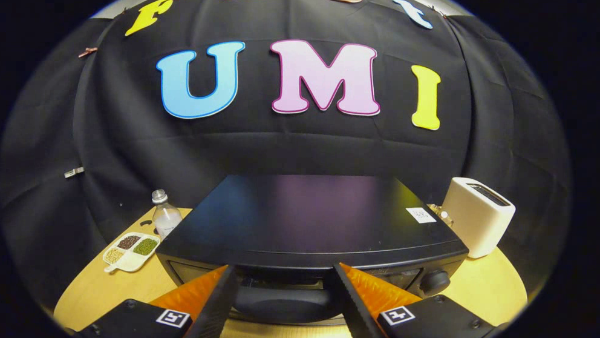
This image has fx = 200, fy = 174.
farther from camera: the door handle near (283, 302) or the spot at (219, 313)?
the door handle near (283, 302)
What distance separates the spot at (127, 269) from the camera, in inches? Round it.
Roughly 10 in from the viewpoint.
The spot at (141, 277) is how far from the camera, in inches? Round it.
About 10 in.
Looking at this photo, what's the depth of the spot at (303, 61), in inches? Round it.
It's 22 in away.
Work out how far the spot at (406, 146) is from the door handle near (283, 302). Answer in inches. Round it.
It comes to 28 in.
